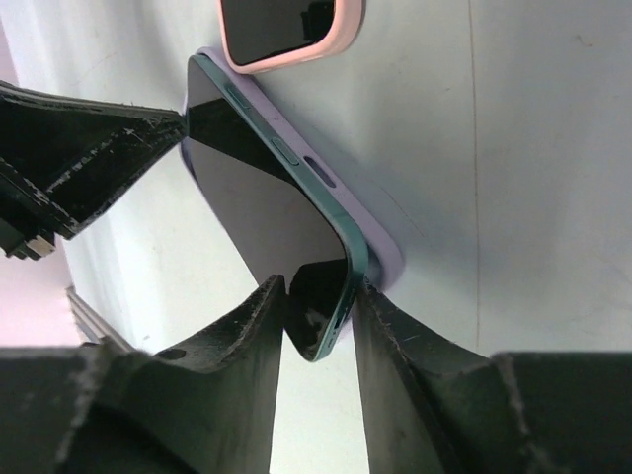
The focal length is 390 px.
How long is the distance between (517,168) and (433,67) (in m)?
0.041

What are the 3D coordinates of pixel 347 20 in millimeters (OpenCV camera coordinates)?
(9, -73, 127)

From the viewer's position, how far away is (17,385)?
1.28 inches

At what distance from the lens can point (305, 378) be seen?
0.215m

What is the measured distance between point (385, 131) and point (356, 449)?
0.160 meters

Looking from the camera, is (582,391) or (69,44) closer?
(582,391)

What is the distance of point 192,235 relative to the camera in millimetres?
275

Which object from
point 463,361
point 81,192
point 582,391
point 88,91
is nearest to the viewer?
point 582,391

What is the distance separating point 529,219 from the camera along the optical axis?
0.362ft

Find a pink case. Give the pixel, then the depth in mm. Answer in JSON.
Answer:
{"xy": [281, 25], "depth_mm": 145}

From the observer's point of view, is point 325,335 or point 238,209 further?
point 238,209

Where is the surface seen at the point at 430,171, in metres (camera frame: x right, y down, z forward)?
(0.037, -0.023, 0.129)

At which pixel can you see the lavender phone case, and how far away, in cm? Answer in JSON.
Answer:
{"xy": [360, 212], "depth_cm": 14.9}

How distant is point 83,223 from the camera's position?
19.4cm

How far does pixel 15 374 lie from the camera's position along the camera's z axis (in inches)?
1.30

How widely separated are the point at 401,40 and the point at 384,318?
0.293 feet

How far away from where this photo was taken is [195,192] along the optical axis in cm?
25.4

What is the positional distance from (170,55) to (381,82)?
0.162 metres

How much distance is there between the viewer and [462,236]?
127 mm
